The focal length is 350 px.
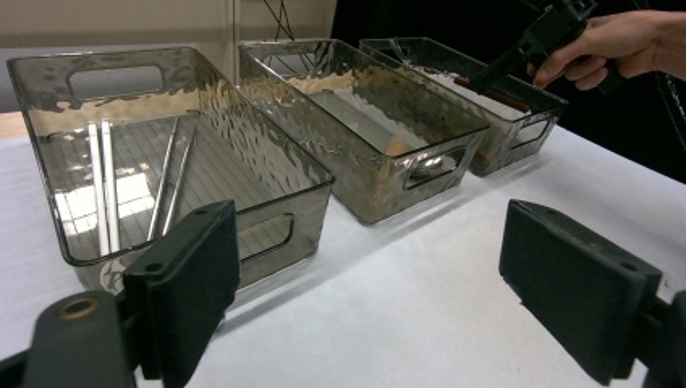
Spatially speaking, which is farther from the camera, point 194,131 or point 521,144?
point 521,144

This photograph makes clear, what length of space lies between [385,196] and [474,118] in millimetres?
142

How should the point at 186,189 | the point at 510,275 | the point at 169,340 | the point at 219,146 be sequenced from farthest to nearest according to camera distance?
the point at 219,146 → the point at 186,189 → the point at 510,275 → the point at 169,340

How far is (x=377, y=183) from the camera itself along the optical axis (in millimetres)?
289

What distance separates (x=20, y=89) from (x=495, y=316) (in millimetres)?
412

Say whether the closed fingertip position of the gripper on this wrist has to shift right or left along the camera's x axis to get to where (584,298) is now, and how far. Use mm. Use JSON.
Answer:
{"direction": "right", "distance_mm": 41}

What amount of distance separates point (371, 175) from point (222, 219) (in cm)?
21.4

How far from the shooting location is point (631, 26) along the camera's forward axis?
0.35 meters

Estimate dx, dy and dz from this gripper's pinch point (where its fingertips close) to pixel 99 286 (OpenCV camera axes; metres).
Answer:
(-0.128, 0.037, 0.056)

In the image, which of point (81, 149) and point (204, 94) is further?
point (204, 94)

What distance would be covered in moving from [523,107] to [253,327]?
1.536 feet

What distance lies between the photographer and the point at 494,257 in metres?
0.32

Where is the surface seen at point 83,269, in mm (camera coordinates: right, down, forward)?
(-118, 34, 158)

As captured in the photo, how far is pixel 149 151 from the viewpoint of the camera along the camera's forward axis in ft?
1.14

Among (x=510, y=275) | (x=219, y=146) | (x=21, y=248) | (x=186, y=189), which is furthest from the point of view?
(x=219, y=146)

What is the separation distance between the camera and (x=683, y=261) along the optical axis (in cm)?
36.0

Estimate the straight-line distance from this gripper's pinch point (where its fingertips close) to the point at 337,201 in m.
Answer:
0.23

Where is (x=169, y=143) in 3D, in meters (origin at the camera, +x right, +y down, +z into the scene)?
(-0.180, -0.053, 0.361)

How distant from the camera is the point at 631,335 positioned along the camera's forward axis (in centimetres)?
6.6

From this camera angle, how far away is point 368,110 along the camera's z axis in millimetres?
491

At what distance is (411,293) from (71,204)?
0.28 meters

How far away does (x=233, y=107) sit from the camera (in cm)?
33.6

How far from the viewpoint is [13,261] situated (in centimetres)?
23.3

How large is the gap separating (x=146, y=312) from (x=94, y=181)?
0.30m

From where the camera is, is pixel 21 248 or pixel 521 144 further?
pixel 521 144

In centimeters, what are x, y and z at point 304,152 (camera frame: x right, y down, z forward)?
(-2.8, -3.1, 26.3)

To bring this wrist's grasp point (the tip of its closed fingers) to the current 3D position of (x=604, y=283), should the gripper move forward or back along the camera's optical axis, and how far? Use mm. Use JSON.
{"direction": "back", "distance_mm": 46}
